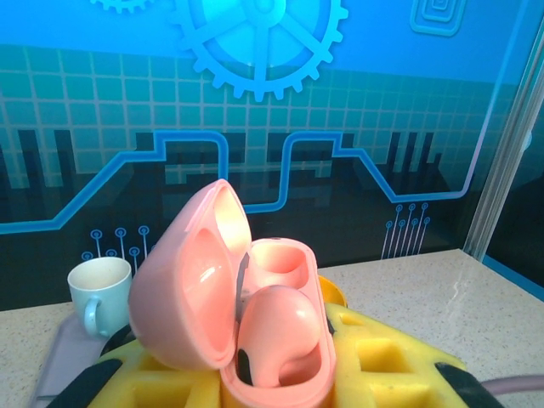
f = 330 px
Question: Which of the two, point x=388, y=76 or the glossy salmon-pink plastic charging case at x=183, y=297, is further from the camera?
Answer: point x=388, y=76

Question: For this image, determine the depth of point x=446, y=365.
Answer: around 61mm

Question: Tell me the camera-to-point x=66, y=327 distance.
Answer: around 503mm

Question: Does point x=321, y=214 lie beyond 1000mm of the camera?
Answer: no

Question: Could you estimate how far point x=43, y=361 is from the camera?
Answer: around 454mm

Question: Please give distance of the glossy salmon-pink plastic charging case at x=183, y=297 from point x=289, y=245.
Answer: around 48mm

